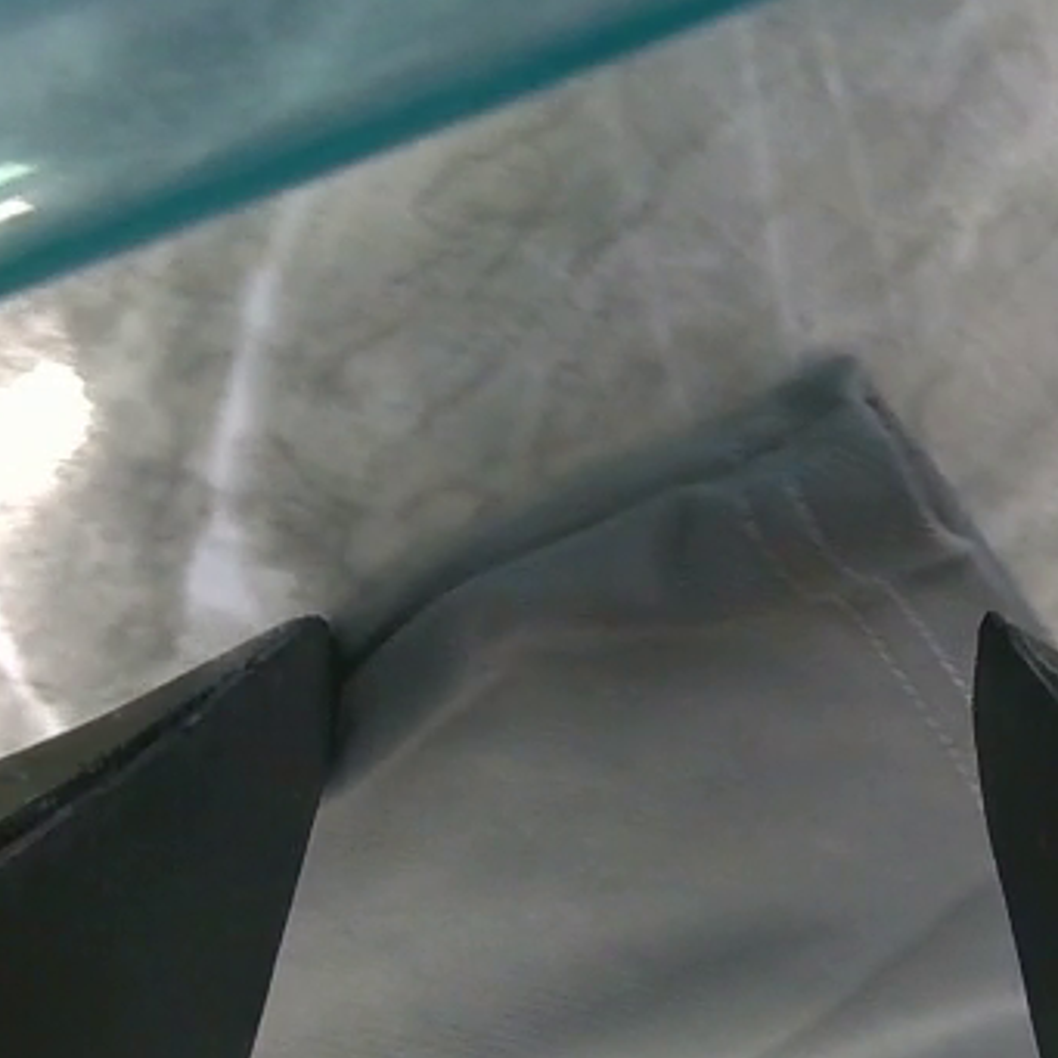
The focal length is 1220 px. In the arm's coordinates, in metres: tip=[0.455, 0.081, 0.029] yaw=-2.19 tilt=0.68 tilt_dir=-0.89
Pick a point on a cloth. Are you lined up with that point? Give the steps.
Cloth: pixel (650, 975)
Going straight down, the gripper lands at: (631, 625)
Gap right in the picture ≈ 0.002 m
Gap up in the picture ≈ -0.055 m
Picture right, in the arm's axes = (cos(yaw), sin(yaw)) = (cos(-2.19), sin(-2.19)) = (-0.580, -0.814)
Picture up, in the arm's axes = (-sin(yaw), cos(yaw)) = (0.814, -0.580)
Move = gap right × picture right + gap up × picture up = 0.002 × (-0.580, -0.814) + (-0.055) × (0.814, -0.580) = (-0.046, 0.030) m
New position = tip + move = (0.455, 0.081) + (-0.046, 0.030) = (0.409, 0.111) m
Length of the move = √((-0.046)² + 0.030²) = 0.055 m
Lined up (within 0.02 m)? 0.055 ≥ 0.02, so no
